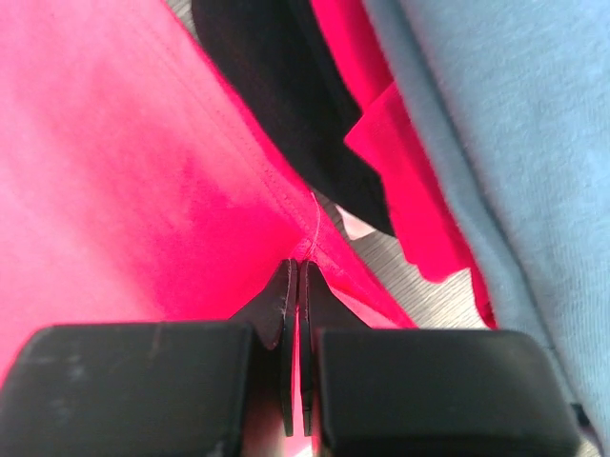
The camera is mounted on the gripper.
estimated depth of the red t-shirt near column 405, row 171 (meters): 0.11
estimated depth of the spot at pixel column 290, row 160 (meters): 0.16
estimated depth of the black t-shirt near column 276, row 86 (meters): 0.14
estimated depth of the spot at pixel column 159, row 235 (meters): 0.19
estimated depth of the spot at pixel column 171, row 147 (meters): 0.18
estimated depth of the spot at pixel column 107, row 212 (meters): 0.19
